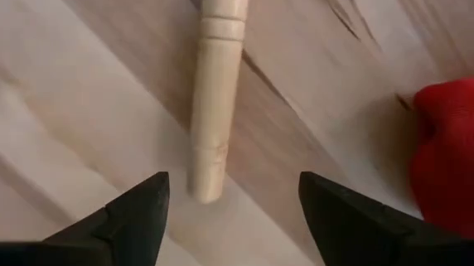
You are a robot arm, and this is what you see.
> On the image's horizontal axis, does the pale wooden handle fall left or right of the glove?
left
> Considering only down and up in the image, which one backs the gripper off from the pale wooden handle?
down
